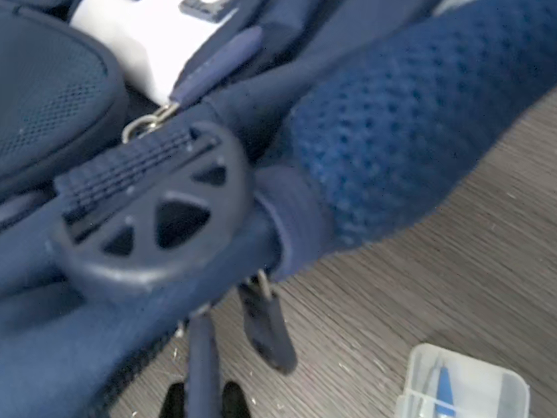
1. How far away from the viewer does the spot at (367, 396) sit? A rough figure will do.
Approximately 218 mm.
2. nearer the camera? the spot at (195, 45) or the spot at (421, 372)
The spot at (195, 45).
3. Depth of the spot at (218, 35) from the viewer? A rough figure will do.
Approximately 127 mm.
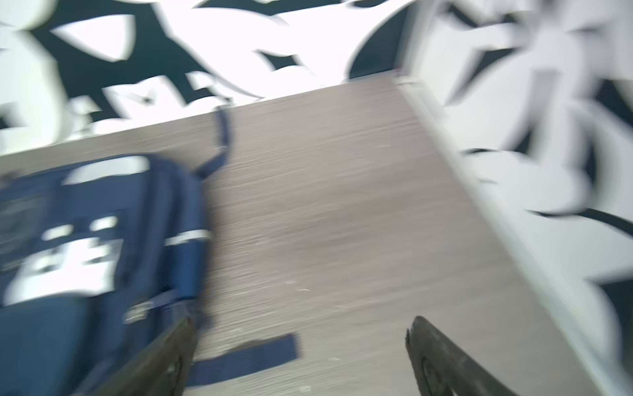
4. How far away from the viewer does the spot at (167, 146) sit? A rough figure will do.
Approximately 452 mm.
5. Depth of the spot at (485, 234) from the viewer? A rough figure will do.
Approximately 319 mm.
